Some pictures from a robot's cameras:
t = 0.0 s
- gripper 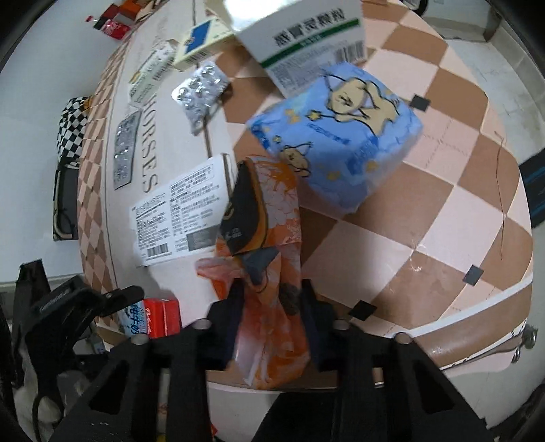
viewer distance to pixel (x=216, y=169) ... 137 millimeters
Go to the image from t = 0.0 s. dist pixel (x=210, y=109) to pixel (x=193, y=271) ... 136 millimeters
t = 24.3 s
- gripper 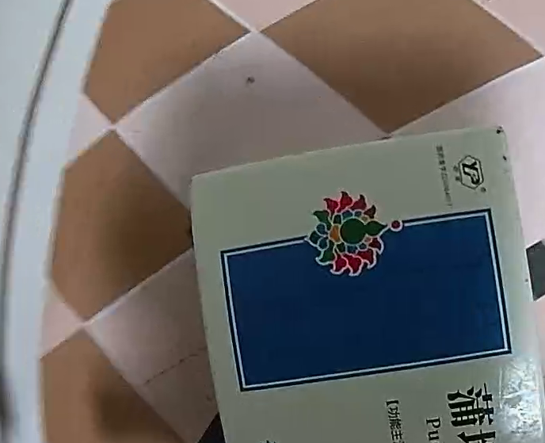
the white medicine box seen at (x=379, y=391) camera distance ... 85 millimeters
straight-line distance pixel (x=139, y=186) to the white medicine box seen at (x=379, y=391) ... 86 millimeters
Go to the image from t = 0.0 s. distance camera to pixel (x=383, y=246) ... 108 millimeters
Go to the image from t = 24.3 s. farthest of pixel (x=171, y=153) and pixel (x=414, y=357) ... pixel (x=171, y=153)
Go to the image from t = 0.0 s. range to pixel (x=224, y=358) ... 62 millimeters
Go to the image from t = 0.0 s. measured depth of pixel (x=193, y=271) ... 151 millimeters
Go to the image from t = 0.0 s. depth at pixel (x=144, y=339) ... 60 millimeters
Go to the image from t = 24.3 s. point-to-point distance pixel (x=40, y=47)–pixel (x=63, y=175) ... 53 millimeters
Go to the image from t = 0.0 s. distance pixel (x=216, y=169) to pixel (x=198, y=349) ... 113 millimeters
